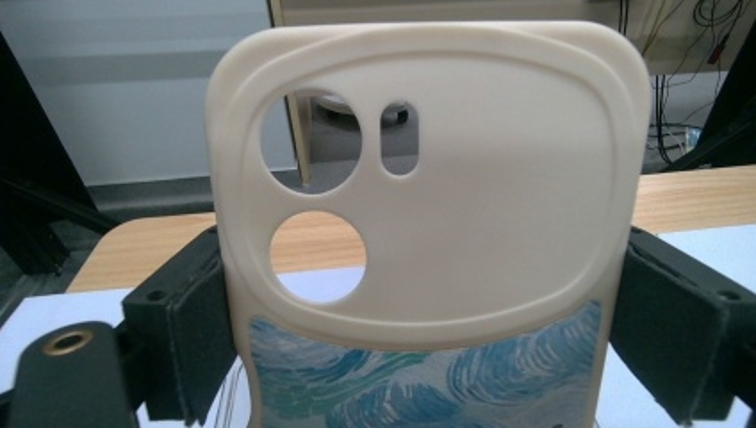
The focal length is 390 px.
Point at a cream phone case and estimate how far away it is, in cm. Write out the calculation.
Pixel: (446, 179)
Edge pixels: (218, 224), (628, 224)
Size in pixels = 628 - 218 = 410 px
Real size ≈ 7.6 cm
Distance from the camera = focal length × real size / size in pixels = 390 × 7.6 / 410 = 7.2 cm
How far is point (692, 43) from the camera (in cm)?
129.9
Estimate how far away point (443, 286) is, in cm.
7.3
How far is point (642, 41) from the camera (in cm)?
126.7
